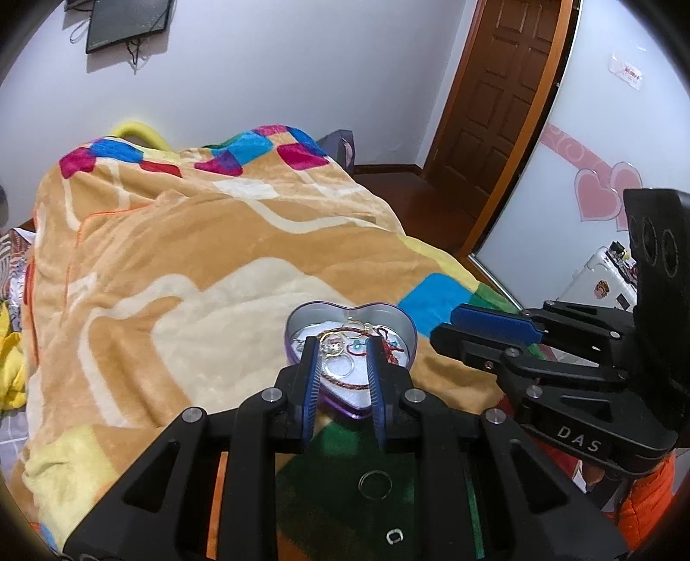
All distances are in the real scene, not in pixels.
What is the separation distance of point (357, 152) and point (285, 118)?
2.031 ft

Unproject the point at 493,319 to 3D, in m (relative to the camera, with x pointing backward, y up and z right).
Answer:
(-0.139, -0.025, 0.088)

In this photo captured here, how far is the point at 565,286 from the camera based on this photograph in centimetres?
83.9

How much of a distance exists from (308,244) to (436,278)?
0.498 feet

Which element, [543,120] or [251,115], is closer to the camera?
[543,120]

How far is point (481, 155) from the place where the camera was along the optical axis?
154.9 centimetres

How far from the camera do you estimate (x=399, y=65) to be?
1.288 metres

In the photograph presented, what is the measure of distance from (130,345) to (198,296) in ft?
0.266

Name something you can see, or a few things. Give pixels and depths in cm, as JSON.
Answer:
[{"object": "heart-shaped tin", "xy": [401, 328], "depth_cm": 20.6}, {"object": "wooden door", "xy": [505, 95], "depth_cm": 119.3}]

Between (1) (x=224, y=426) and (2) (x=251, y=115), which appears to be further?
(2) (x=251, y=115)

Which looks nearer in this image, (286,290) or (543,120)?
(286,290)

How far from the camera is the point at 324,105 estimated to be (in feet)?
4.291

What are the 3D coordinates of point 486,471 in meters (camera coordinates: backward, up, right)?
(-0.051, -0.054, 0.039)

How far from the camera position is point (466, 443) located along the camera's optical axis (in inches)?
2.48

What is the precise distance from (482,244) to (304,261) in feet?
3.803

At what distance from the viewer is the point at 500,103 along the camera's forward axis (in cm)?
125.7

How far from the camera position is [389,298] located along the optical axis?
0.263 m

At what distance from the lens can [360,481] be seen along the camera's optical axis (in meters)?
0.136
